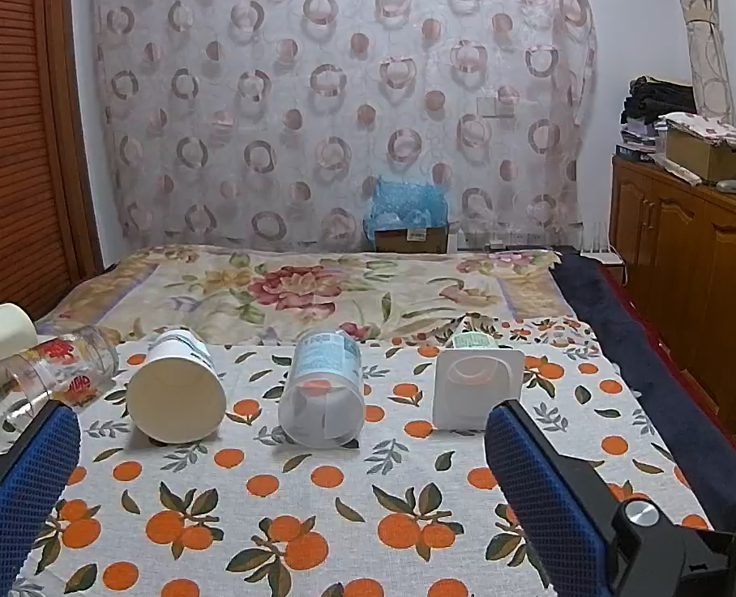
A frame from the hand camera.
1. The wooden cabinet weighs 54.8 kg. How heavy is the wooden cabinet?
The wooden cabinet weighs 54.8 kg.
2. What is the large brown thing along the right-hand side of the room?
It is a wooden cabinet with panelled doors.
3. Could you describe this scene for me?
Several empty containers lie on their sides across a printed cloth in what looks like a bedroom. Behind them are a floral bedspread and a pale curtain patterned with circles and rings. Wooden furniture stands at the right, and the gripper's two blue-padded fingers show at the bottom.
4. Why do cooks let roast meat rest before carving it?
Resting helps the meat hold on to its juices, so less runs out when it is cut.
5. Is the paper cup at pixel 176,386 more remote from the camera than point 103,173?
No
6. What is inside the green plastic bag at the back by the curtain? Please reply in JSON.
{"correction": "The plastic bag at the back by the curtain is blue, not green.", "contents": "can't be made out clearly"}
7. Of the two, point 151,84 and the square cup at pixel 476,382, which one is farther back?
point 151,84
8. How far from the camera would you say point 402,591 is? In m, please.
0.228
